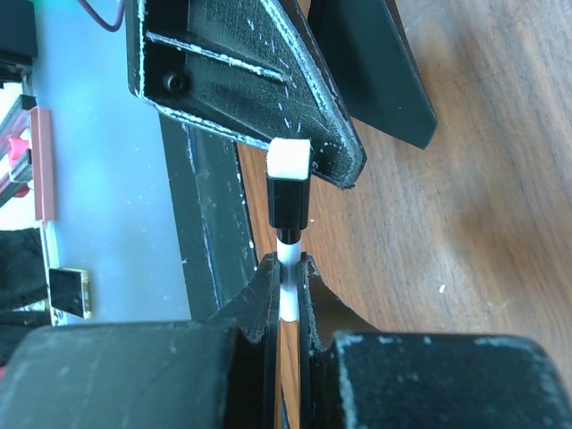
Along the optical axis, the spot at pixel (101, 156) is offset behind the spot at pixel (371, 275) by 25.4 cm.
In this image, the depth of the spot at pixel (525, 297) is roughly 19.9 cm.
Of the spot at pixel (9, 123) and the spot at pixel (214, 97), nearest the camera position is the spot at pixel (214, 97).
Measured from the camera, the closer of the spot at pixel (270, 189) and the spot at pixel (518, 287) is the spot at pixel (270, 189).
